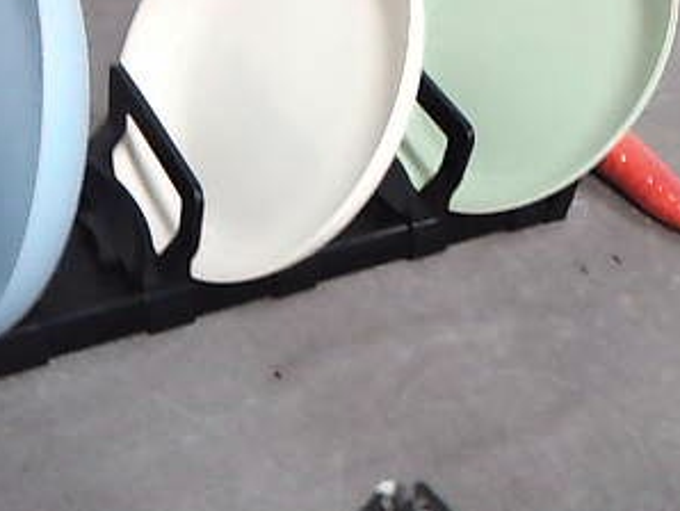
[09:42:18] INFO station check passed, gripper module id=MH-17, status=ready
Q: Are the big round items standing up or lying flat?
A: They are standing up on their edges.
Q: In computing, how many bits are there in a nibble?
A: Four bits
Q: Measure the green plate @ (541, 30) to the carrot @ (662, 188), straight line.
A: I get 11.7 centimeters.
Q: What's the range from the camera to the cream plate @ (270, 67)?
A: It's about 53.5 centimeters away.
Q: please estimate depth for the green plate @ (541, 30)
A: It's roughly 57.0 centimeters from the lens.
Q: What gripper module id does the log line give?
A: MH-17
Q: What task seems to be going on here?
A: Arranging plates in a rack
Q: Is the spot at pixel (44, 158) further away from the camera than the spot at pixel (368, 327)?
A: No.
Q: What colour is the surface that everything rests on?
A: The surface is grey.
